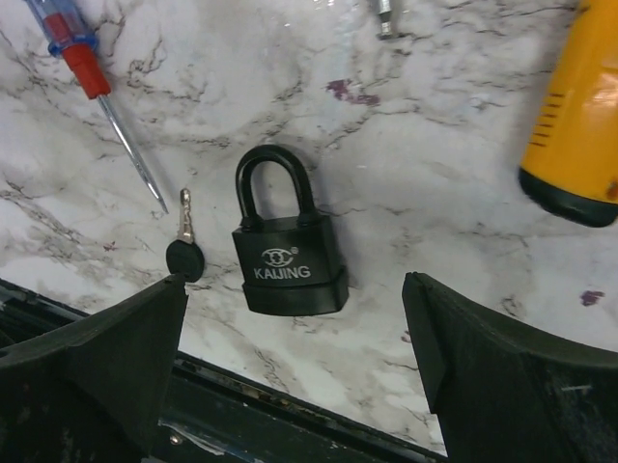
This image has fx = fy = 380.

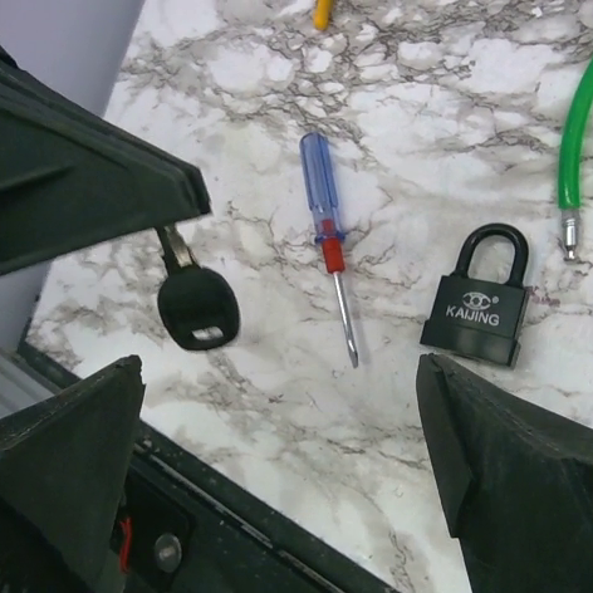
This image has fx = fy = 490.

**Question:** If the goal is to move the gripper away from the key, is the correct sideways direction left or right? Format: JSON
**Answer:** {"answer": "right"}

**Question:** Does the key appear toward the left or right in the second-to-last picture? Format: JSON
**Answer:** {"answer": "left"}

